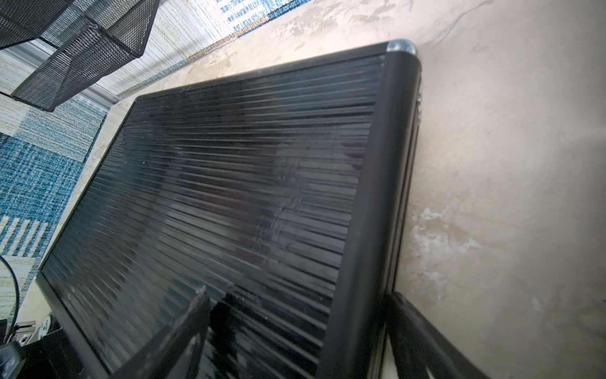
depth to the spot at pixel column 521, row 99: 12.7 centimeters
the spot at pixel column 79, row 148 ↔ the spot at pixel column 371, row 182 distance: 71.1 centimeters
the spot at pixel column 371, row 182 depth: 9.4 centimeters
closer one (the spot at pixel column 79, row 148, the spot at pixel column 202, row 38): the spot at pixel column 202, row 38
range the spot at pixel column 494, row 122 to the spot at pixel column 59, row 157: 75.9 centimeters
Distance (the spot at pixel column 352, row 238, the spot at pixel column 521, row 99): 13.6 centimeters
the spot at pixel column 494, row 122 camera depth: 13.0 centimeters
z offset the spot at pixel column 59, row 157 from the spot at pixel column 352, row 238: 39.8 centimeters
